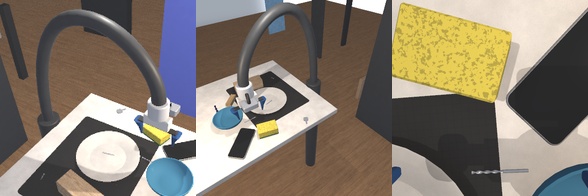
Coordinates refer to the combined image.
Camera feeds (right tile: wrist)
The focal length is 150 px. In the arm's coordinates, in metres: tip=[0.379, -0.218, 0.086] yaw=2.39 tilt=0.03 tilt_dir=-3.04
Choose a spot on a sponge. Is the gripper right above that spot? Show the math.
Sponge: at (448, 53)
Spot straight below the gripper: (497, 134)
Offset right in the picture ≈ -0.035 m
Offset up in the picture ≈ 0.075 m
Picture right, in the arm's axes = (cos(yaw), sin(yaw)) = (cos(2.39), sin(2.39)) = (-0.731, 0.683)
Picture up, in the arm's axes = (-sin(yaw), cos(yaw)) = (-0.683, -0.731)
Move = offset right * picture right + offset up * picture up = -0.035 * (-0.731, 0.683) + 0.075 * (-0.683, -0.731) = (-0.026, -0.079) m
New position = tip + move = (0.379, -0.218) + (-0.026, -0.079) = (0.353, -0.297) m
Distance to move = sqrt((-0.026)^2 + (-0.079)^2) = 0.083 m
Lined up (within 0.02 m)? 0.083 >= 0.02, so no
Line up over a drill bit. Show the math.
Drill bit: at (502, 171)
Spot straight below the gripper: (497, 134)
Offset right in the picture ≈ 0.006 m
Offset up in the picture ≈ -0.039 m
Picture right, in the arm's axes = (cos(yaw), sin(yaw)) = (cos(2.39), sin(2.39)) = (-0.731, 0.683)
Picture up, in the arm's axes = (-sin(yaw), cos(yaw)) = (-0.683, -0.731)
Move = offset right * picture right + offset up * picture up = 0.006 * (-0.731, 0.683) + (-0.039) * (-0.683, -0.731) = (0.022, 0.033) m
New position = tip + move = (0.379, -0.218) + (0.022, 0.033) = (0.401, -0.185) m
Distance to move = sqrt(0.022^2 + 0.033^2) = 0.040 m
Lined up before moving (within 0.02 m)? 0.040 >= 0.02, so no
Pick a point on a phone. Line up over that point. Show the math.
Phone: at (578, 70)
Spot straight below the gripper: (497, 134)
Offset right in the picture ≈ 0.079 m
Offset up in the picture ≈ 0.067 m
Picture right, in the arm's axes = (cos(yaw), sin(yaw)) = (cos(2.39), sin(2.39)) = (-0.731, 0.683)
Picture up, in the arm's axes = (-sin(yaw), cos(yaw)) = (-0.683, -0.731)
Move = offset right * picture right + offset up * picture up = 0.079 * (-0.731, 0.683) + 0.067 * (-0.683, -0.731) = (-0.104, 0.005) m
New position = tip + move = (0.379, -0.218) + (-0.104, 0.005) = (0.275, -0.213) m
Distance to move = sqrt((-0.104)^2 + 0.005^2) = 0.104 m
Lined up before moving (within 0.02 m)? 0.104 >= 0.02, so no
